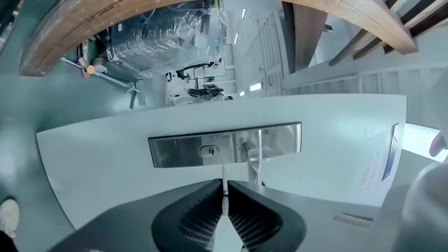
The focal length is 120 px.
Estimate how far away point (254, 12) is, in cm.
259.0
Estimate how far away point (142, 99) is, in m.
1.363
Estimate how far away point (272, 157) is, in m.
0.241
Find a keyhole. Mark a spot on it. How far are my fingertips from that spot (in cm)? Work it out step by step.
Where the fingertips would meet: pixel (231, 178), depth ≈ 11.0 cm
Keyhole: pixel (208, 150), depth ≈ 23.3 cm
Ahead = object depth − fingertip depth = 23.3 − 11.0 = 12.3 cm
Right of the fingertips ≈ -3.6 cm
Down from the fingertips ≈ 0.2 cm
Straight-line distance = √(ahead² + right² + down²) = √(12.3² + (-3.6)² + 0.2²) = 12.8 cm
